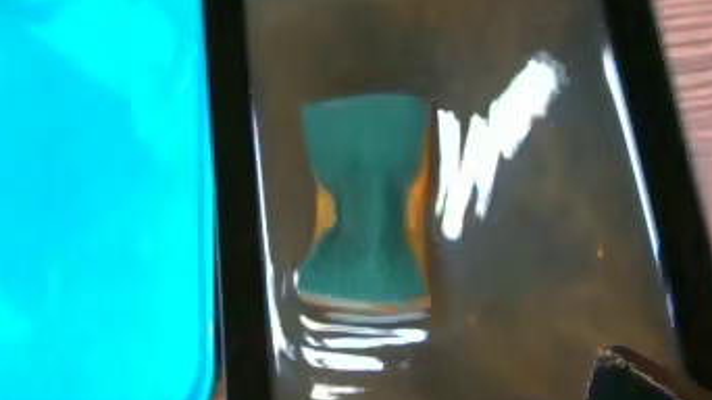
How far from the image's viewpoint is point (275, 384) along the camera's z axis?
0.315 meters

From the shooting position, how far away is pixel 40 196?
35.1 centimetres

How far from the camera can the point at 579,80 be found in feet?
1.013

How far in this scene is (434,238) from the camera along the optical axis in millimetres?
312

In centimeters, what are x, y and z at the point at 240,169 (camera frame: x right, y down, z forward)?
(-5.6, -1.5, 32.3)

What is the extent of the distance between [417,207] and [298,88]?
82 mm

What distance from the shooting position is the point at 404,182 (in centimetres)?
31.7

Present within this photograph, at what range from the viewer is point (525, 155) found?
30.9 centimetres

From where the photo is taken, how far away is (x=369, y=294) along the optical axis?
12.32 inches

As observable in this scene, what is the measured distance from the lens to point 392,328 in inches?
12.20

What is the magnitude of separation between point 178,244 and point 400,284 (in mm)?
111

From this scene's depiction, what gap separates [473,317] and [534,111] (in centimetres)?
9.4

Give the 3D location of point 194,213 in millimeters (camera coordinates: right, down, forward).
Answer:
(-81, 7, 333)

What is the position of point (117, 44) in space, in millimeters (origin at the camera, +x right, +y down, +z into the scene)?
(-132, -86, 355)

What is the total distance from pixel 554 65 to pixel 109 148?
22.5cm

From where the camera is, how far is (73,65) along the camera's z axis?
35.8 centimetres

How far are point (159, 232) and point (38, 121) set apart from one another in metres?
0.101

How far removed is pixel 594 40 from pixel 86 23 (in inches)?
10.40
